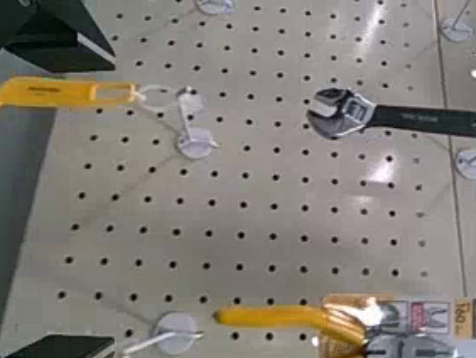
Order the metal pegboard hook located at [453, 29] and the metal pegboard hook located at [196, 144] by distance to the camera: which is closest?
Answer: The metal pegboard hook located at [196, 144]
